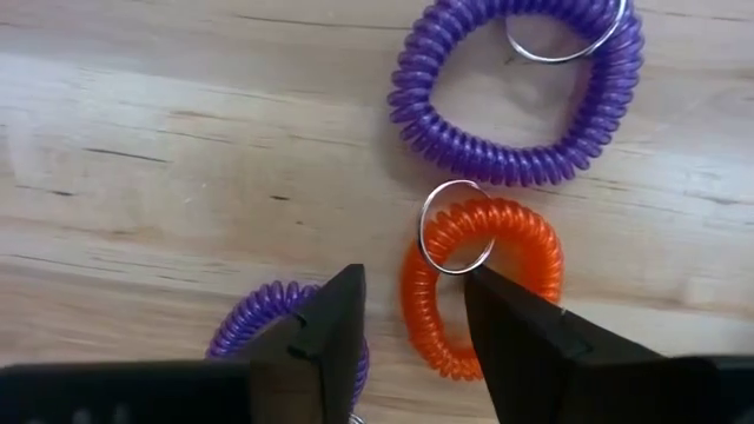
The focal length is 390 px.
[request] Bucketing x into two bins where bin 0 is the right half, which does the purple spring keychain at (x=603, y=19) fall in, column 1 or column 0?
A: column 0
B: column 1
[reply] A
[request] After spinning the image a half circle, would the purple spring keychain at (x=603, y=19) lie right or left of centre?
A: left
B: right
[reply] A
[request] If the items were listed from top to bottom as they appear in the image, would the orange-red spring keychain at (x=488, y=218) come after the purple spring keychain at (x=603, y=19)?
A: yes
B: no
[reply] A
